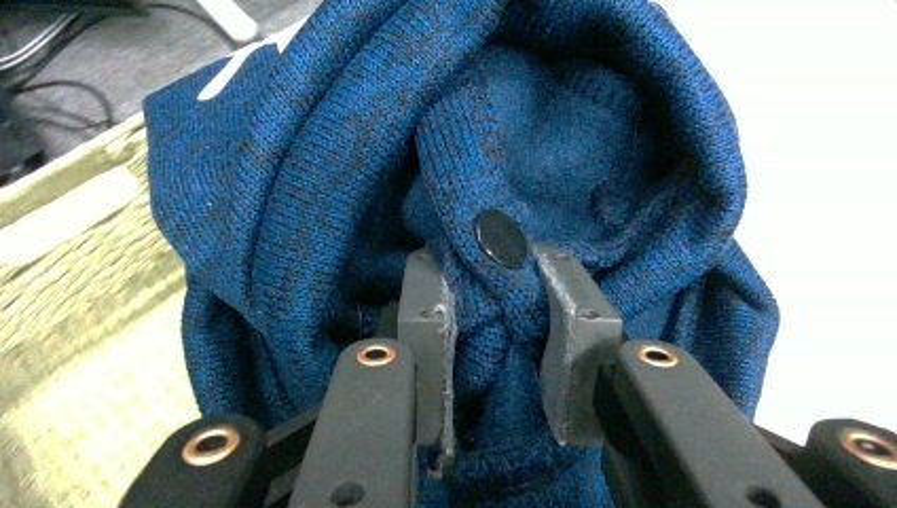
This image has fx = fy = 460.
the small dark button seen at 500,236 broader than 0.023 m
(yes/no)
no
